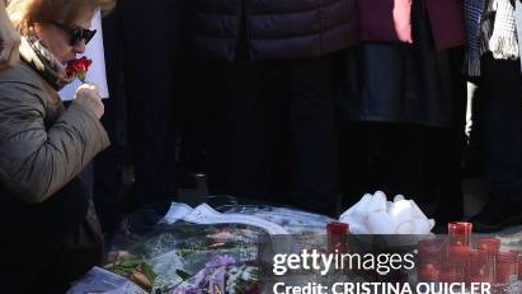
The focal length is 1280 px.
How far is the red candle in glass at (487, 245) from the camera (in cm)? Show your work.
Edge pixels: (477, 245), (500, 245)
Physical span: about 7.7 cm
Span in pixels = 500 - 477 = 23 px
Distance from the camera = focal length * physical span / span in pixels = 1280 * 7.7 / 23 = 428.5 cm
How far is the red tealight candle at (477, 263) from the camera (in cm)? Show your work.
Edge pixels: (477, 249), (479, 280)
Physical span: about 10.4 cm
Span in pixels = sqrt((479 - 477)^2 + (280 - 249)^2) = 31 px
Distance from the camera = focal length * physical span / span in pixels = 1280 * 10.4 / 31 = 429.4 cm
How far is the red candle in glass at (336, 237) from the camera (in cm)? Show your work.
Edge pixels: (337, 221), (337, 253)
Physical span: about 10.2 cm
Span in pixels = 253 - 221 = 32 px
Distance from the camera = focal length * physical span / span in pixels = 1280 * 10.2 / 32 = 408.0 cm
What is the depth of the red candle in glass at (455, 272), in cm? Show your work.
Edge pixels: (441, 272), (466, 272)
Physical span: about 8.2 cm
Span in pixels = 466 - 441 = 25 px
Distance from the camera = focal length * physical span / span in pixels = 1280 * 8.2 / 25 = 419.8 cm
